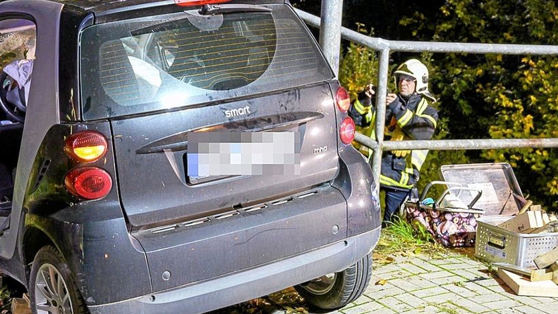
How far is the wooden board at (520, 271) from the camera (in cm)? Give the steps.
Endpoints: (491, 266), (552, 275)
Physical size ≈ 35.2 cm
Apparent size = sqrt((552 - 491)^2 + (275 - 266)^2) = 62 px
Focal length ≈ 950 px
Depth = focal length * physical size / apparent size = 950 * 35.2 / 62 = 539.4 cm
